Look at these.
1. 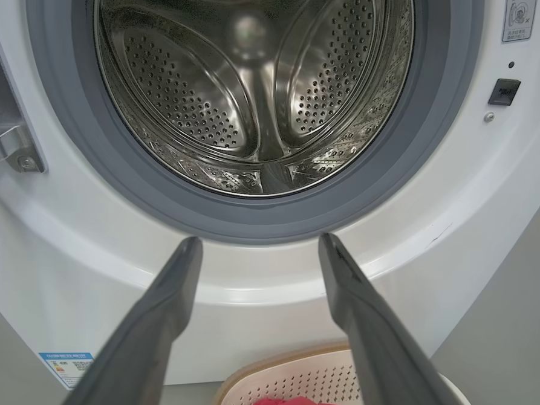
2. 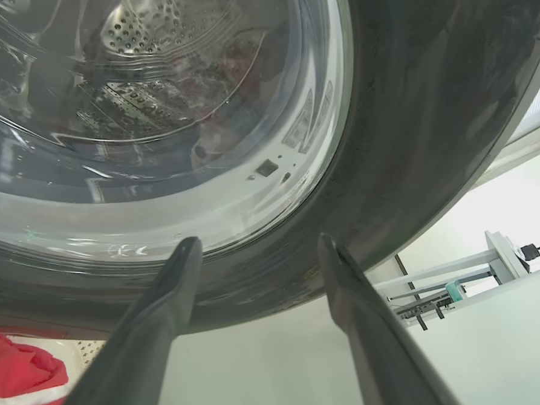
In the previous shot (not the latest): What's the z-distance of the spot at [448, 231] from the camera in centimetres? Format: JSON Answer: {"result_cm": 30.3}
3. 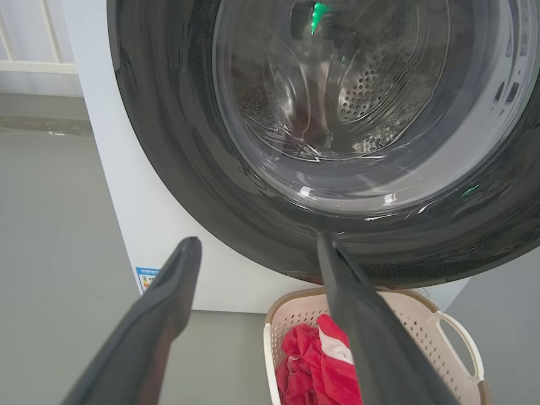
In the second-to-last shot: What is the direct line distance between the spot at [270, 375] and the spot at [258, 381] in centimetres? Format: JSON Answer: {"result_cm": 4.5}
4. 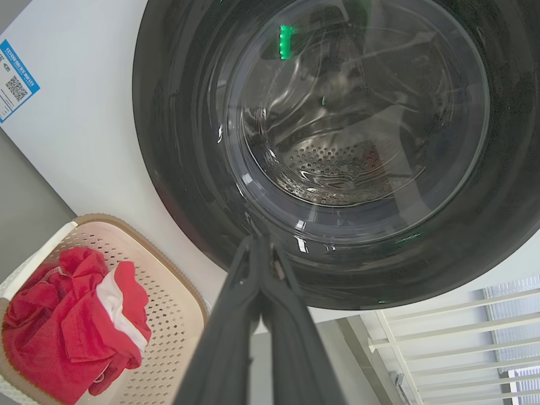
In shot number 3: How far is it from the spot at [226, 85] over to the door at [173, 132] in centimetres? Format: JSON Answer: {"result_cm": 7.7}
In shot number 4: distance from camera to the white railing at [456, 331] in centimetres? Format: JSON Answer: {"result_cm": 121.9}
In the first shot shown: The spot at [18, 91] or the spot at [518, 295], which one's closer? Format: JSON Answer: {"result": "spot at [18, 91]"}
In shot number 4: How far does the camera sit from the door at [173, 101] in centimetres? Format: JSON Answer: {"result_cm": 29.8}
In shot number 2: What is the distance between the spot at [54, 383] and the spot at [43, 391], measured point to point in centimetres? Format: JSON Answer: {"result_cm": 2.1}
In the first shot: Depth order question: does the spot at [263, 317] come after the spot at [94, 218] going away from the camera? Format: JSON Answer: {"result": true}
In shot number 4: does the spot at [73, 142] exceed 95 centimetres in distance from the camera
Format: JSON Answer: {"result": false}
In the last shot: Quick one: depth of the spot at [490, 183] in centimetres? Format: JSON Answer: {"result_cm": 30.5}
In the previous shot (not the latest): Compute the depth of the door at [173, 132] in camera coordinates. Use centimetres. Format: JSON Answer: {"result_cm": 30.5}
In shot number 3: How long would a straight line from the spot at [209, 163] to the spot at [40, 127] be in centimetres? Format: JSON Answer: {"result_cm": 102.0}
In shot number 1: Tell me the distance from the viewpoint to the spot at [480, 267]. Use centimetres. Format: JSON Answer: {"result_cm": 34.6}
